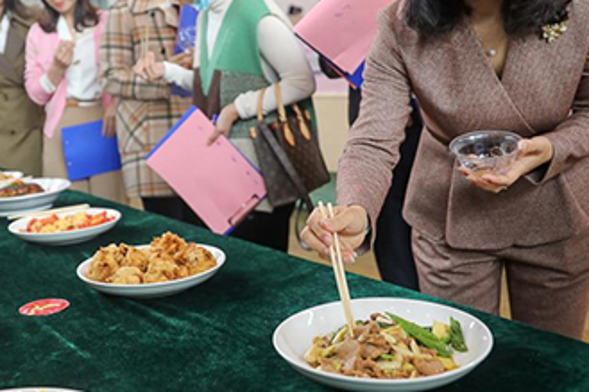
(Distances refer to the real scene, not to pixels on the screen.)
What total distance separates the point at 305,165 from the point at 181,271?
2.71 feet

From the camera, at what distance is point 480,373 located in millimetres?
828

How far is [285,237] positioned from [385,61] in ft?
3.07

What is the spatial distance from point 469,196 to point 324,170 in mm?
790

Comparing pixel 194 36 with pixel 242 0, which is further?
pixel 194 36

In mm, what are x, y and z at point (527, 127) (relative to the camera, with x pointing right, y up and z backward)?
(374, 111, -1168)

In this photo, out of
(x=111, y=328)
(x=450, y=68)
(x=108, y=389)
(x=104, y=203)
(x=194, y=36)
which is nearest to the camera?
(x=108, y=389)

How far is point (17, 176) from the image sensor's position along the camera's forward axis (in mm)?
2233

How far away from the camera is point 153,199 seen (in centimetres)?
250

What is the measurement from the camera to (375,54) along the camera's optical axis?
1263mm

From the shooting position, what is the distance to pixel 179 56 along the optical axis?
2380 mm

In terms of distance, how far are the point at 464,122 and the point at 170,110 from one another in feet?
4.90

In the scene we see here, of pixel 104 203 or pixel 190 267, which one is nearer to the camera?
pixel 190 267

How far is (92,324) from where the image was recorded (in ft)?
3.34

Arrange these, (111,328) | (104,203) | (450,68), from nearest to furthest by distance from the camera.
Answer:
(111,328) < (450,68) < (104,203)

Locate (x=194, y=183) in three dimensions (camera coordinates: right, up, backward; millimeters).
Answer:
(-271, 34, -1857)

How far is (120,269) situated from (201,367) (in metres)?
0.32

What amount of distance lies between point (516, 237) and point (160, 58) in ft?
5.42

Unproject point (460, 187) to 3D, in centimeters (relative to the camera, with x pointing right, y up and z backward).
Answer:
(28, 2, -121)

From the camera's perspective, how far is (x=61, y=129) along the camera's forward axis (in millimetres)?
2603

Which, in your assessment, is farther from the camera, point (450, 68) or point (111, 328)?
point (450, 68)

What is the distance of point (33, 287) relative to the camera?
1.20 meters

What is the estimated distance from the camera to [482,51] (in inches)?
45.5
